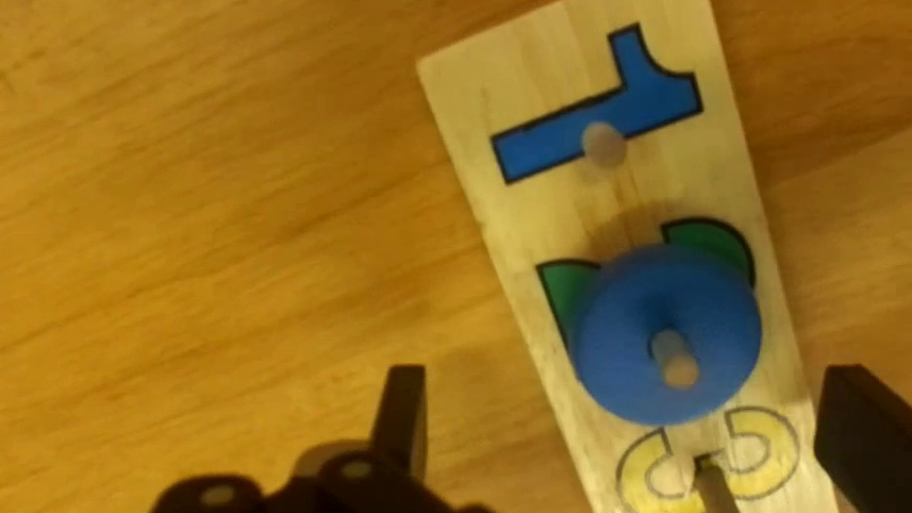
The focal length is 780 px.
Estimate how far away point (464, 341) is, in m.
0.179
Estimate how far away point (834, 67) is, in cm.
15.6
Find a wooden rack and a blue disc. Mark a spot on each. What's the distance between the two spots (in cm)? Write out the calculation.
Wooden rack: at (552, 52), depth ≈ 15.4 cm
Blue disc: at (620, 334), depth ≈ 16.2 cm
Gap in the image plane ≈ 5.8 cm
Depth gap = 16.2 − 15.4 = 0.8 cm
Straight-line distance = √(gap in the image plane² + depth gap²) = √(5.8² + 0.8²) = 5.9 cm
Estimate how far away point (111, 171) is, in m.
0.163
